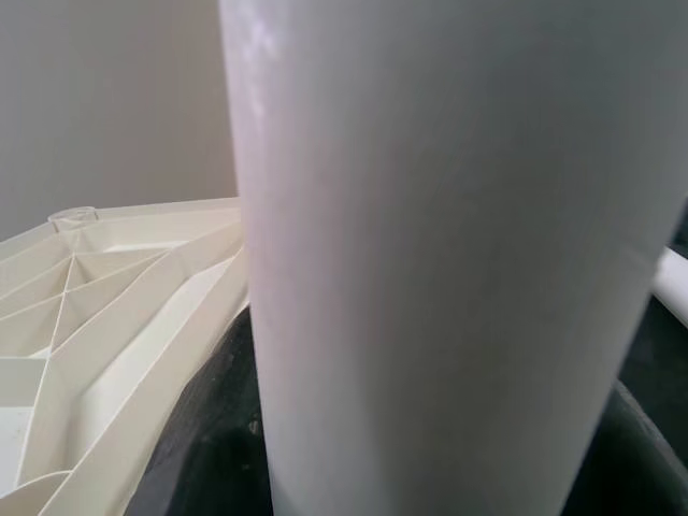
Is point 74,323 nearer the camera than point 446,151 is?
Nope.

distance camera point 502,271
Somewhere near 5.0 centimeters.

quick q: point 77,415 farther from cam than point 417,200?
Yep.

